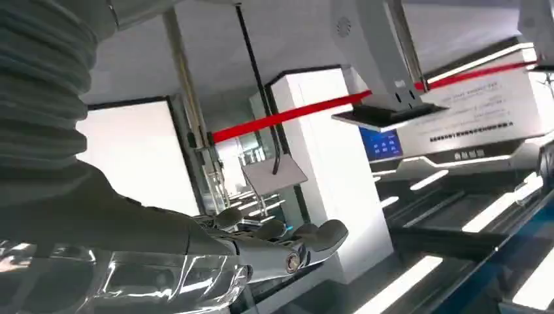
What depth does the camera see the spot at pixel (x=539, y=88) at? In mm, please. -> 4819
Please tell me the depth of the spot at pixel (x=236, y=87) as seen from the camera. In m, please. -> 3.461
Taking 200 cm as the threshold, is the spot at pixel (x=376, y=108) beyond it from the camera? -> No
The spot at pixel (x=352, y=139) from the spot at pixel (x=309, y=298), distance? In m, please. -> 2.010
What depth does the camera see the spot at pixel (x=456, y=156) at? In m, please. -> 5.948
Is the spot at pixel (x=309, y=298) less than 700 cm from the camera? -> Yes
